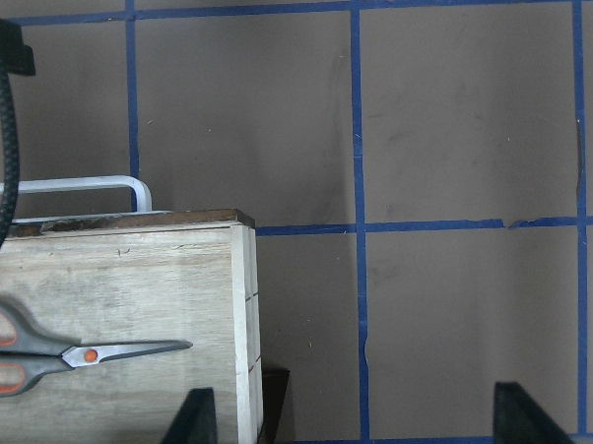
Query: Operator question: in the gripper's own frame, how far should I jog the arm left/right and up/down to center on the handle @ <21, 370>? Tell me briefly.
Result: Go 10.0 inches left and 3.1 inches down.
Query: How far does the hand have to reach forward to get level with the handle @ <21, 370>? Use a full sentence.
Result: The forward distance from the fingertips along the gripper's axis to the handle @ <21, 370> is 7.9 inches.
